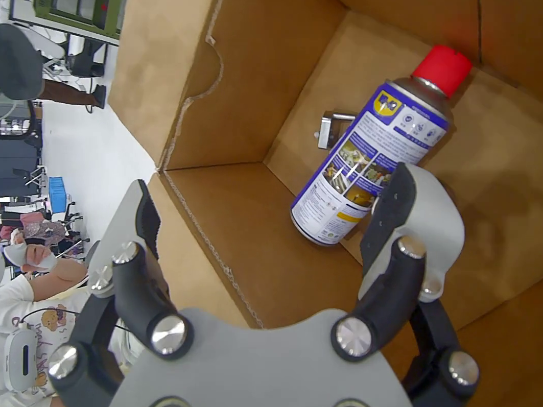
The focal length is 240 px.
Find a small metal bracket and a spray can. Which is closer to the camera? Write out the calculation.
Small metal bracket: pixel (327, 137), depth: about 26.7 cm
Spray can: pixel (406, 116), depth: about 17.8 cm
Compare the depths: 17.8 < 26.7
Answer: spray can
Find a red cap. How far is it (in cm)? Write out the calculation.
Pixel: (445, 67)
Edge pixels: (425, 57), (462, 81)
Apparent span = sqrt((462 - 425)^2 + (81 - 57)^2) = 44 px
Real span: about 3.2 cm
Depth = focal length * real span / apparent span = 240 * 3.2 / 44 = 17.5 cm
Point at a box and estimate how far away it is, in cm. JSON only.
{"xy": [273, 20], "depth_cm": 20.5}
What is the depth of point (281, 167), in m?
0.34
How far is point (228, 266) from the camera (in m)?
0.20
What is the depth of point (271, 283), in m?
0.20
